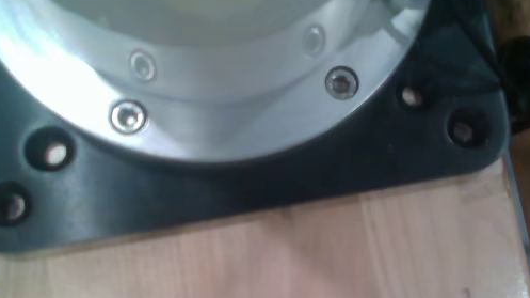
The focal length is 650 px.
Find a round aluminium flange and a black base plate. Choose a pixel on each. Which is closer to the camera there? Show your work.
Round aluminium flange: pixel (225, 71), depth ≈ 11.5 cm
Black base plate: pixel (111, 192), depth ≈ 17.2 cm
Compare the depths: 11.5 < 17.2
Closer to the camera: round aluminium flange
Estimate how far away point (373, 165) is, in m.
0.179
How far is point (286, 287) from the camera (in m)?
0.178
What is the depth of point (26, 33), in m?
0.160
